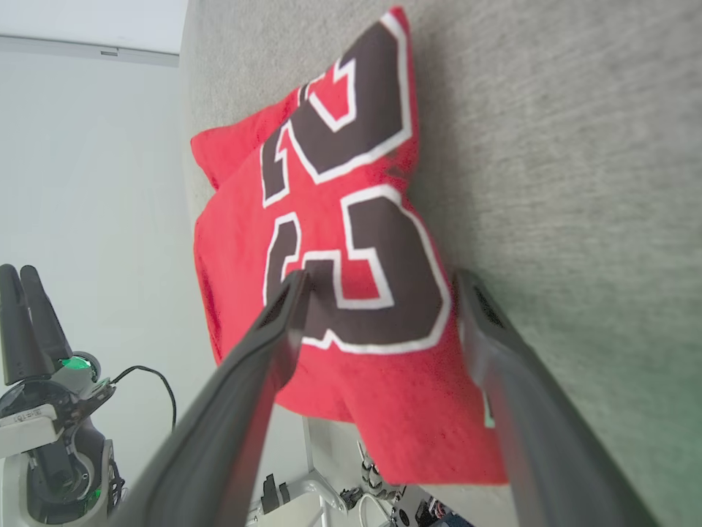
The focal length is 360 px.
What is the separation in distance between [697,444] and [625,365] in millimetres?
20

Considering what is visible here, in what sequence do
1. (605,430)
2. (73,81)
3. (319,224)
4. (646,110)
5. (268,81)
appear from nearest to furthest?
(646,110) < (605,430) < (319,224) < (268,81) < (73,81)

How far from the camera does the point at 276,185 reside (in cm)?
13.9

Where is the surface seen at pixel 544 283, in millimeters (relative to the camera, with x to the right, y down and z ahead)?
(50, 5, 88)

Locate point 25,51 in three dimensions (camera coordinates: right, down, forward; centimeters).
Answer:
(-72.2, -46.9, 79.2)

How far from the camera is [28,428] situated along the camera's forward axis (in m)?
0.237

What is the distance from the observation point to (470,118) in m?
0.095

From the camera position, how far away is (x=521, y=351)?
74 mm

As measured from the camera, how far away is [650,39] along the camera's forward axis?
0.060 m

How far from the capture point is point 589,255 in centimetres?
7.8

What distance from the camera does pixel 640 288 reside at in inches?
2.78

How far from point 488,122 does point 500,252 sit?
0.035m

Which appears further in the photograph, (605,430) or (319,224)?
(319,224)

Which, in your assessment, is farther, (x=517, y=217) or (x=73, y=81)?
(x=73, y=81)

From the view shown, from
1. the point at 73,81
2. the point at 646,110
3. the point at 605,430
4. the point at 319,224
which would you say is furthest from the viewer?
the point at 73,81

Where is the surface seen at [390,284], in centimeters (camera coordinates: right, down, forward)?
(1.1, 0.5, 9.6)

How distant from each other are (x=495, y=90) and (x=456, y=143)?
0.057 ft

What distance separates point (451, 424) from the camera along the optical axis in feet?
0.337

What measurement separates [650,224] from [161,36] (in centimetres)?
107.2

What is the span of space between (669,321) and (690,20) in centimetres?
5.6

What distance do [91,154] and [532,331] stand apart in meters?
1.038

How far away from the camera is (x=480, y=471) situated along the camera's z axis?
0.339 ft
